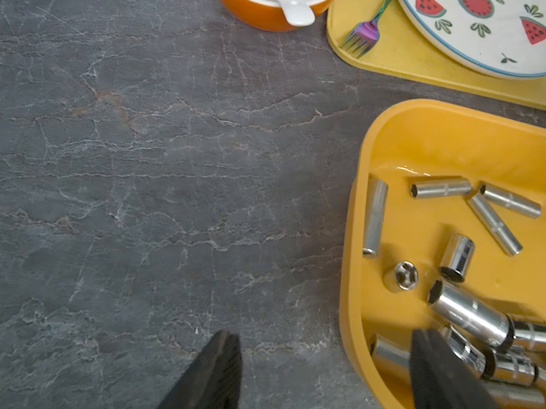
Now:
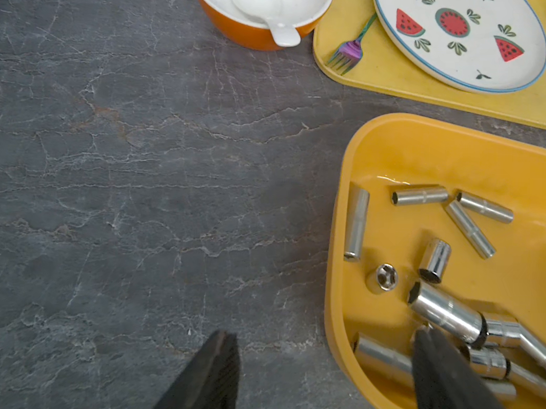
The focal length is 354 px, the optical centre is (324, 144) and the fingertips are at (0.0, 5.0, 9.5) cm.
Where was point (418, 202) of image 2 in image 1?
[439, 195]
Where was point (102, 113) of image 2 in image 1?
[105, 98]
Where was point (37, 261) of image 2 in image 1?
[36, 254]
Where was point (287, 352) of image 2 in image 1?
[299, 353]
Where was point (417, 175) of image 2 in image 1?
[438, 166]
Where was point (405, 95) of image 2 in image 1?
[425, 79]
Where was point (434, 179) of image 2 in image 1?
[456, 170]
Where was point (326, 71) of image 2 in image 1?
[340, 54]
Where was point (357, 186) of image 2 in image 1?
[374, 178]
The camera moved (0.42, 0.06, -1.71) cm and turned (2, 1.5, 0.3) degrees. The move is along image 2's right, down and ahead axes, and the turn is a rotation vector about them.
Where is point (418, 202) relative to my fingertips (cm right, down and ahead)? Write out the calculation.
Same point in image 1: (439, 195)
Lens distortion: small
With the camera's turn undone = (439, 195) rotated by (-2, -1.5, -0.3) degrees = (430, 207)
Shift in x = 430 - 418 = 12 px
Pixels from centre = 430 - 324 = 106 px
Depth = (focal length · move right - pixels from centre · move ahead) / shift = (354 · 0.42 - 106 · (-1.71)) / 12 = (148.68 - (-181.26)) / 12 = 329.94 / 12 = 27.5 cm
Right of the camera ≈ 7.3 cm
Down from the camera ≈ 4.2 cm
Offset = (right, down, depth) - fingertips = (7.3, 4.2, 27.5) - (0.0, 5.0, 9.5) = (7.3, -0.8, 18.0) cm
If I closed now, would that point be between the fingertips? no
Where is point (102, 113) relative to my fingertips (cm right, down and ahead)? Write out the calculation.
Same point in image 1: (105, 98)
Lens distortion: small
With the camera's turn undone = (105, 98) rotated by (-2, -1.5, -0.3) degrees = (93, 111)
Shift in x = 93 - 102 = -9 px, too small to triangulate
Depth by eye ≈ 25.8 cm
Right of the camera = (x - centre x) · depth / focal length = (102 - 324) · 25.8 / 354 = -16.2 cm
Down from the camera = (y - centre y) · depth / focal length = (113 - 144) · 25.8 / 354 = -2.3 cm
Offset = (right, down, depth) - fingertips = (-16.2, -2.3, 25.8) - (0.0, 5.0, 9.5) = (-16.2, -7.3, 16.3) cm
If I closed now, would that point be between the fingertips? no
